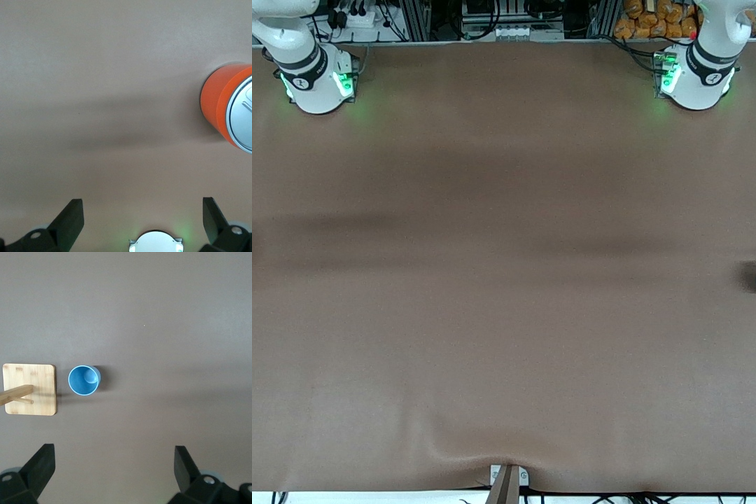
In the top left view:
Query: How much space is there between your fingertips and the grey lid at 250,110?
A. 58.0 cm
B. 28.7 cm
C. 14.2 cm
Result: B
